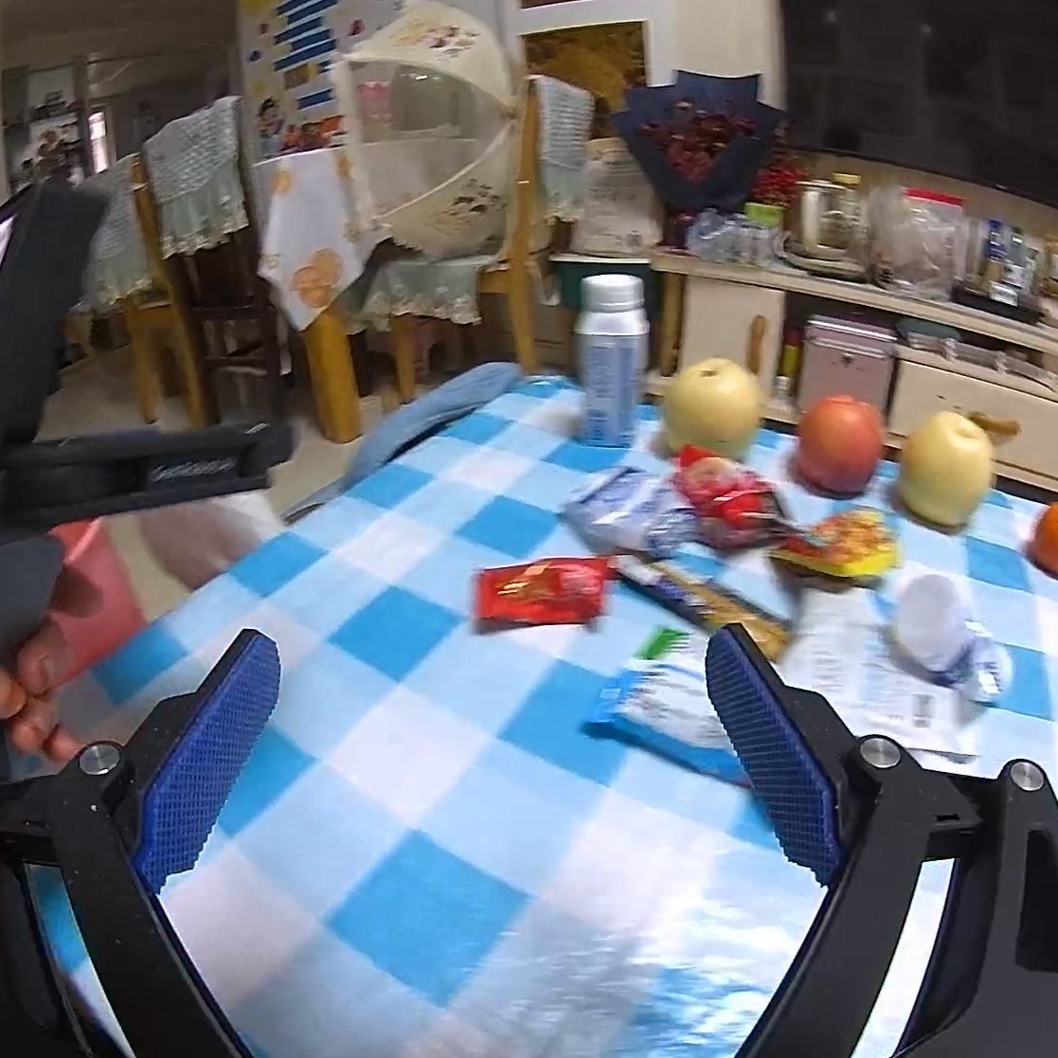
Which side should I shove the apple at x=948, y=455 from, right or left, so it slides out of the frame across the closer side edge? -> Left.
If you trim the photo inward from its right edge, which gets cut off first, the apple or the red wrapper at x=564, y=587? -> The apple.
